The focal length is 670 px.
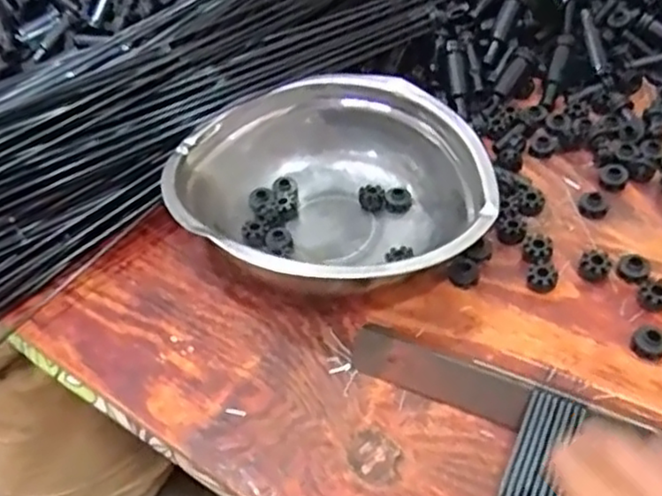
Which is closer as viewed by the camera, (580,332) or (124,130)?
(580,332)

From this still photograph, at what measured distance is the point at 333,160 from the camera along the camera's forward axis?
0.518 m

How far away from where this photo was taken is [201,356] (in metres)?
0.424

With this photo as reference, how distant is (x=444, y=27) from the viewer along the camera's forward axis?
58.5 cm

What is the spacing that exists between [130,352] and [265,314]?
91 mm

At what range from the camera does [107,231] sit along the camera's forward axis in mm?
478

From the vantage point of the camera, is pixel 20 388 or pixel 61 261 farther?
pixel 20 388

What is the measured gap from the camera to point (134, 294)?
0.467 m

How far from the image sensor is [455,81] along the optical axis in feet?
1.760

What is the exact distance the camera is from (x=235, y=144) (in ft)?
1.649

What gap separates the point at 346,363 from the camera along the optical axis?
0.410 metres

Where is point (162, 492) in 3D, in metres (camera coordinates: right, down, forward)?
(-0.290, 0.421, 1.152)

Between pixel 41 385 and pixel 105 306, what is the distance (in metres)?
0.502

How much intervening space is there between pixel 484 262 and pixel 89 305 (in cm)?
27.1

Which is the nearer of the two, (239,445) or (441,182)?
(239,445)

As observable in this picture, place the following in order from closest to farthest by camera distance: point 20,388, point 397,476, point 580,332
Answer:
point 397,476 → point 580,332 → point 20,388

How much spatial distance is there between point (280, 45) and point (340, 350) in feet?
0.860

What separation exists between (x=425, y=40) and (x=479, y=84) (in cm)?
6.9

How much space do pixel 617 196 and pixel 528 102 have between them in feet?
0.373

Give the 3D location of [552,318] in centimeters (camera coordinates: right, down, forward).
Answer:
(13.8, 4.4, 41.8)

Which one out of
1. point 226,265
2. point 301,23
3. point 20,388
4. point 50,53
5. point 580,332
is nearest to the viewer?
point 580,332

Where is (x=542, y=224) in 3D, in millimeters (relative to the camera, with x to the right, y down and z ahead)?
(147, -16, 468)

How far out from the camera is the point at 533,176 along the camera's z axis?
0.497 metres
